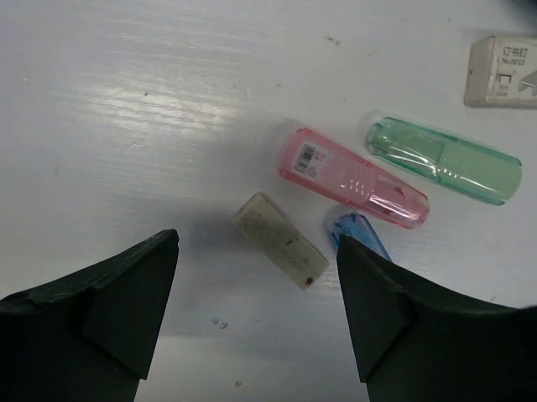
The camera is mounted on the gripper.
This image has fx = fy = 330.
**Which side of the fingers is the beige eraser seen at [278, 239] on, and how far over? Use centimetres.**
1.1 right

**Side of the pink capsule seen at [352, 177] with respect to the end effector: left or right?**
right

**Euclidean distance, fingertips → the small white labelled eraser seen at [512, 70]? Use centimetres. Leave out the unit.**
14.8

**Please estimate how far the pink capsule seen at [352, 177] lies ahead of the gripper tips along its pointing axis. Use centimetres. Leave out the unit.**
3.1

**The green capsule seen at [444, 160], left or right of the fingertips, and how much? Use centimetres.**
9.5 right

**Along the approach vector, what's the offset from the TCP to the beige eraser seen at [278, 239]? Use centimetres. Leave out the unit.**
0.9

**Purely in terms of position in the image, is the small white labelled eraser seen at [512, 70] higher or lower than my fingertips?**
higher

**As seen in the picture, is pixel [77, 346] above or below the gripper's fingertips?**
below

